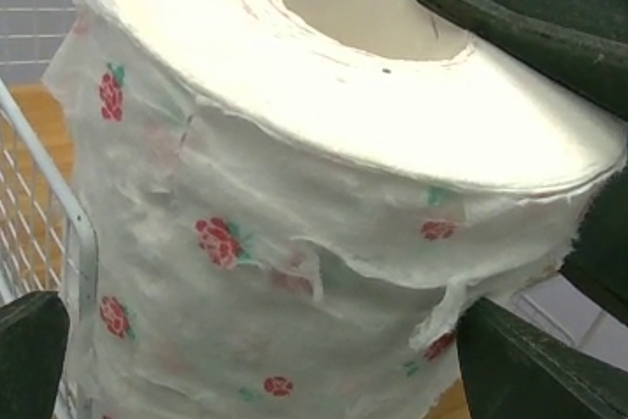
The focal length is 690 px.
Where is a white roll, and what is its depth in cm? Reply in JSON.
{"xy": [318, 169], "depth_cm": 10.2}
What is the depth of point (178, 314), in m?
0.128
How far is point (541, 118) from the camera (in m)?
0.122
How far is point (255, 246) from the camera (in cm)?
11.2
